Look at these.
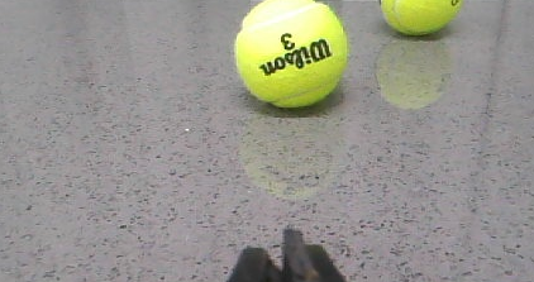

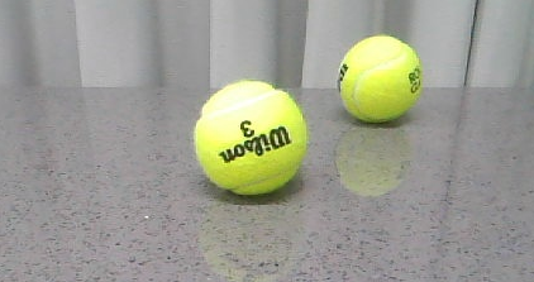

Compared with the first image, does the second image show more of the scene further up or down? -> Up.
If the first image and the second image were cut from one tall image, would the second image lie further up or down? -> Up.
